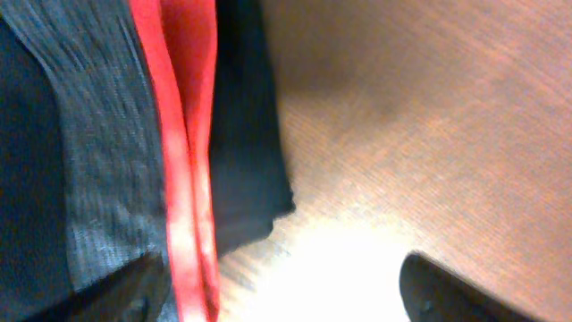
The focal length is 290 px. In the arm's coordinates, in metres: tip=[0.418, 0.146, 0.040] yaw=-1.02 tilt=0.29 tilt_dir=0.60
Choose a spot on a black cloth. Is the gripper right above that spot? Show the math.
Black cloth: at (248, 178)
Where the gripper would land: (285, 215)
Gap right in the image ~ -0.017 m
Gap up in the image ~ 0.020 m
Image right, in the arm's axes = (cos(yaw), sin(yaw)) = (cos(-1.02), sin(-1.02)) = (0.523, -0.852)
Image up, in the arm's axes = (-sin(yaw), cos(yaw)) = (0.852, 0.523)
Move = gap right * image right + gap up * image up = -0.017 * (0.523, -0.852) + 0.020 * (0.852, 0.523) = (0.008, 0.025) m
Target = tip + move = (0.418, 0.146) + (0.008, 0.025) = (0.426, 0.171) m
Distance to move = sqrt(0.008**2 + 0.025**2) = 0.026 m
Lined up (within 0.02 m)? 0.026 >= 0.02, so no
